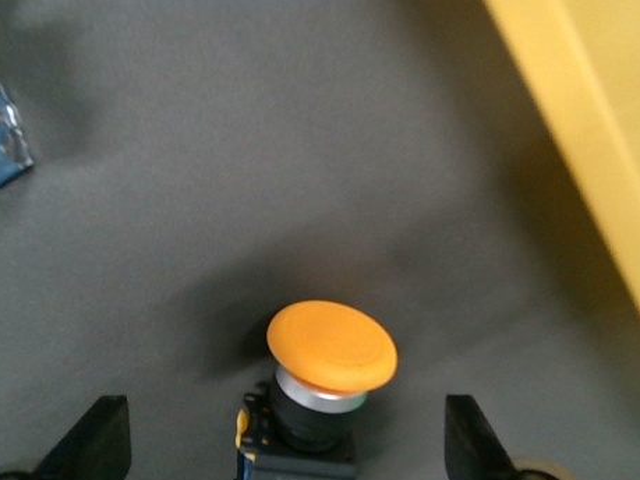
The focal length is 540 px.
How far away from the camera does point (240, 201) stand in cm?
16.2

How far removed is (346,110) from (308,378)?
7.6 cm

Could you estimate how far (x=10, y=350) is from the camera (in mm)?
171

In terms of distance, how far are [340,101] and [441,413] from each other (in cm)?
12.0

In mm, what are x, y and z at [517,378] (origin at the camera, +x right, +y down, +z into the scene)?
(72, 51, 199)

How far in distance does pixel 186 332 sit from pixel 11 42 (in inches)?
3.86

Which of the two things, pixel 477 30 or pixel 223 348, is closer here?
pixel 477 30

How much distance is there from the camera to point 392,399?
19.6 centimetres

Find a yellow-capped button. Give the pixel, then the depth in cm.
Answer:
(315,423), 16.0 cm

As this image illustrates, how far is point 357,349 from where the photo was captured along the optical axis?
6.23 inches

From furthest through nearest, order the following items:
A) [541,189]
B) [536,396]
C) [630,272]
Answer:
[536,396] > [541,189] > [630,272]

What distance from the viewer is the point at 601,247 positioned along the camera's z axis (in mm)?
182

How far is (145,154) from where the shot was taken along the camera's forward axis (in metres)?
0.153

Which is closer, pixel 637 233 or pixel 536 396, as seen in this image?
pixel 637 233

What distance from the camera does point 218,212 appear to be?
0.533 ft

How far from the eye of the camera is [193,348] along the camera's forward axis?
7.04 inches

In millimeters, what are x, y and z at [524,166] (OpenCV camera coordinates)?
(64, -23, 167)
